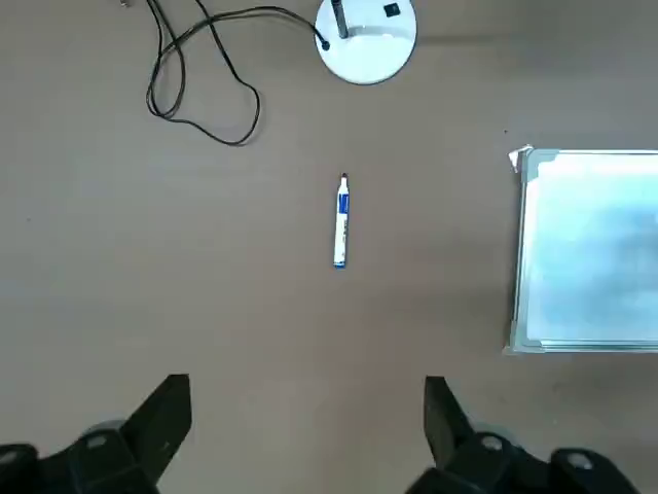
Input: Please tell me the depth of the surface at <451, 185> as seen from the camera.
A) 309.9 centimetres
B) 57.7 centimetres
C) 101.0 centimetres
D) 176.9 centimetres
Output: B
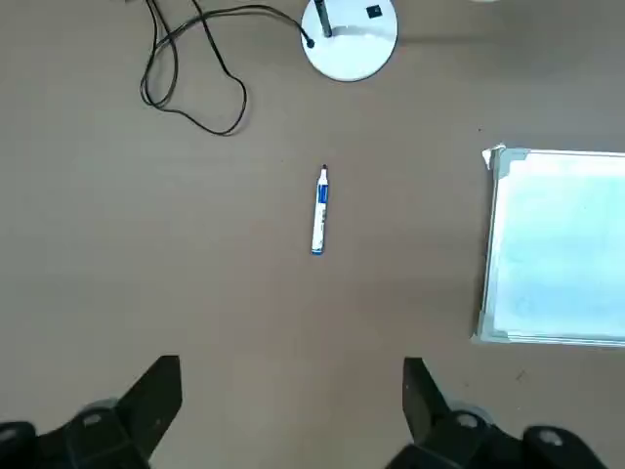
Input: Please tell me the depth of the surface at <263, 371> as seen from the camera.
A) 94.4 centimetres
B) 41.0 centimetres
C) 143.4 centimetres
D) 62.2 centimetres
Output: D
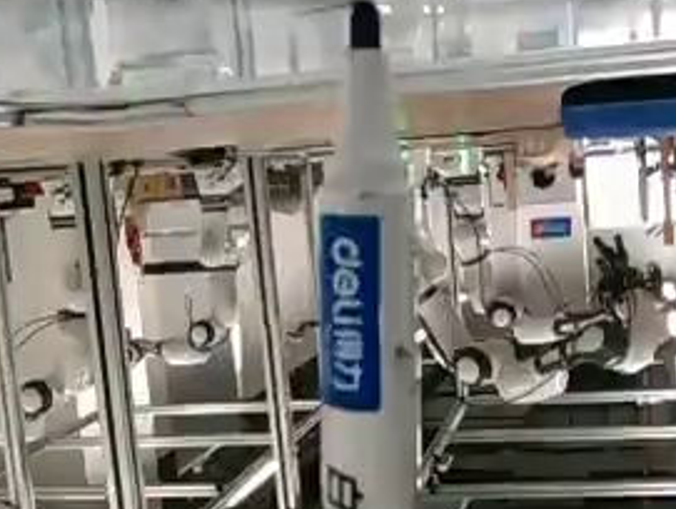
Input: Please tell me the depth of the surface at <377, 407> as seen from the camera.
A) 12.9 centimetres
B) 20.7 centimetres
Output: A
